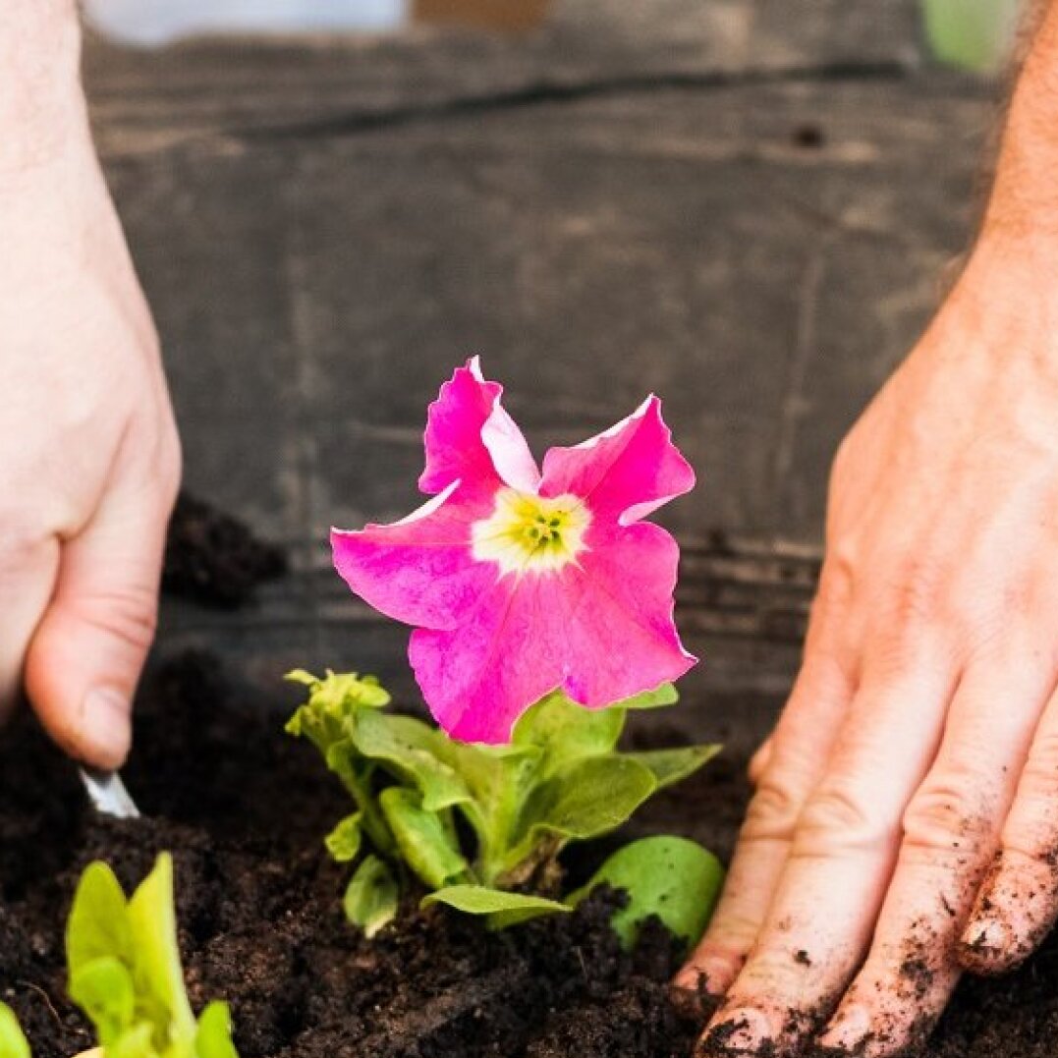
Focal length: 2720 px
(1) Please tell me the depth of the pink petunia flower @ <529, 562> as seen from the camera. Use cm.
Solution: Approximately 57.2 cm.
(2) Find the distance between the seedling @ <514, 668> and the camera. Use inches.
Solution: About 22.2 in from the camera.
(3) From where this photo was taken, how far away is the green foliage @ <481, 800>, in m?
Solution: Looks like 0.628 m.
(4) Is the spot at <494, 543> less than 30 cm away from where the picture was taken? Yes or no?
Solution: No.
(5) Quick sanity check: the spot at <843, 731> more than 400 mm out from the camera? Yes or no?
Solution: Yes.
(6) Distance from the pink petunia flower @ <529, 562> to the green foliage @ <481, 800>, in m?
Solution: About 0.079 m.
